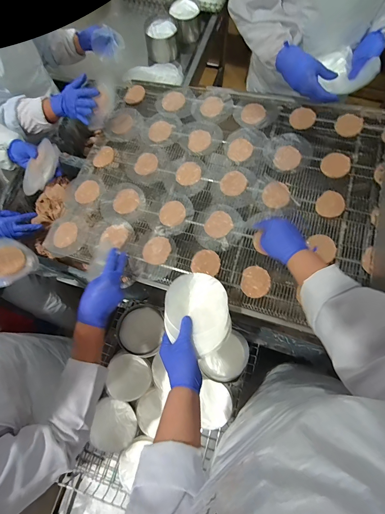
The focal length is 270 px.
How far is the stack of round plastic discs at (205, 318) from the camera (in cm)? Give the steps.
Edges: (199, 273), (199, 357)
Physical span ≈ 16.4 cm
Apparent span = 357 − 273 = 84 px
Distance from the camera = focal length × physical span ÷ apparent span = 270 × 16.4 ÷ 84 = 52.7 cm
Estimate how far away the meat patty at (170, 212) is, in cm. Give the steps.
Edges: (158, 214), (186, 214)
Physical span ≈ 7.0 cm
Apparent span = 186 − 158 = 28 px
Distance from the camera = focal length × physical span ÷ apparent span = 270 × 7.0 ÷ 28 = 67.5 cm
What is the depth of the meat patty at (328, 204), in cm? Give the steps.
Edges: (315, 204), (345, 204)
Physical span ≈ 7.2 cm
Apparent span = 345 − 315 = 30 px
Distance from the camera = focal length × physical span ÷ apparent span = 270 × 7.2 ÷ 30 = 64.8 cm
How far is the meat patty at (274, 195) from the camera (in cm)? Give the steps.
Edges: (275, 181), (275, 209)
Physical span ≈ 7.1 cm
Apparent span = 209 − 181 = 28 px
Distance from the camera = focal length × physical span ÷ apparent span = 270 × 7.1 ÷ 28 = 68.5 cm
